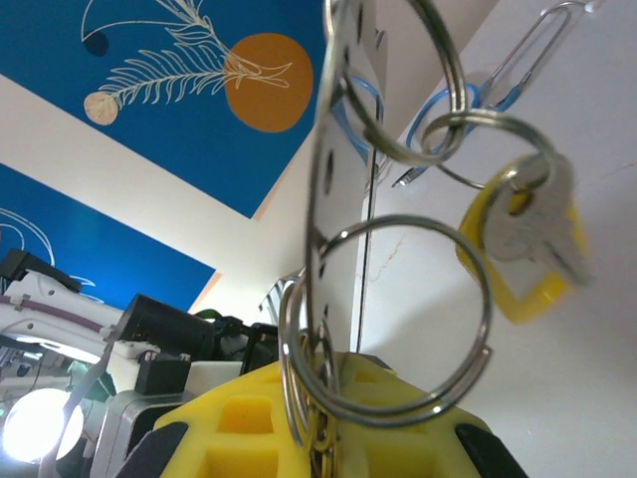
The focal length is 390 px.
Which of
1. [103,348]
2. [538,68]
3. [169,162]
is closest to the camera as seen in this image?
[103,348]

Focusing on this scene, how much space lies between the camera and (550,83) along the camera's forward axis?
1.572 ft

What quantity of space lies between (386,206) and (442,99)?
0.688ft

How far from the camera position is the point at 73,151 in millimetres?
616

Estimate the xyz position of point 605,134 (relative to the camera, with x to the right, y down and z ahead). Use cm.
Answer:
(28.9, -10.4, 38.7)

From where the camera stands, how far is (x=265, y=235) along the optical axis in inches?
30.07

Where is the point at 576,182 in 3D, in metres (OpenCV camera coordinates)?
(0.260, -0.056, 0.387)

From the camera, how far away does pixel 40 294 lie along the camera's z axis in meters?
0.38

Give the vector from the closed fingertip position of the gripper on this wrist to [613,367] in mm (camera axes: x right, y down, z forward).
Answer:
(222, 63, 197)

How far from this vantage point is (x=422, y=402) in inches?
2.72

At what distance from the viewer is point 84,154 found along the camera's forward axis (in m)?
0.62

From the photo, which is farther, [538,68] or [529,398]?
[538,68]

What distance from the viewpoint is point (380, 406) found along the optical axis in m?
0.07

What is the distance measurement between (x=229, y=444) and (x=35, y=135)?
2.313 ft

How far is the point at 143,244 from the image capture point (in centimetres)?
70.4

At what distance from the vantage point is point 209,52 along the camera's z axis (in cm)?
61.9

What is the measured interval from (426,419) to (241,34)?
2.226 feet

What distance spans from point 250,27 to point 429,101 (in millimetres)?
321

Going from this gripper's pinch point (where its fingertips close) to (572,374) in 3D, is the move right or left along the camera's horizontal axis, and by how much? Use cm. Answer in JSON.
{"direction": "right", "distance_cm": 20.3}

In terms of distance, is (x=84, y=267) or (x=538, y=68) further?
(x=84, y=267)

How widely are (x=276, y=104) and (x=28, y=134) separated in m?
0.39

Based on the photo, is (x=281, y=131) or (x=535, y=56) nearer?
(x=535, y=56)

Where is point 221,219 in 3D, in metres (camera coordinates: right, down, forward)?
(-0.177, -0.036, 0.727)

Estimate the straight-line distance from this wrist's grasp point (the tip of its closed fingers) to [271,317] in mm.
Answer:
689

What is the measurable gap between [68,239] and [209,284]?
0.26 meters

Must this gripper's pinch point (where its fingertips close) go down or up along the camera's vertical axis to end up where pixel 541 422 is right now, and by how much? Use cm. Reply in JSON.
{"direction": "down", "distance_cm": 11.3}

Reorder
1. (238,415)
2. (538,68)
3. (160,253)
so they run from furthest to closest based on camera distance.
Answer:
(160,253)
(538,68)
(238,415)
